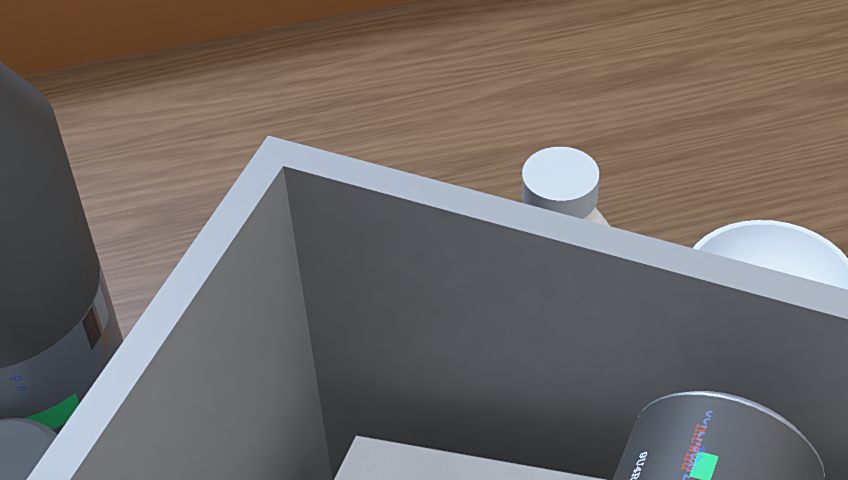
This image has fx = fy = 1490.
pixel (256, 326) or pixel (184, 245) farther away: pixel (184, 245)
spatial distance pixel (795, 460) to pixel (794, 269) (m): 0.319
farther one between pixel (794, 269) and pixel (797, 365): pixel (794, 269)
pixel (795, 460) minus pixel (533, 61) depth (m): -0.436
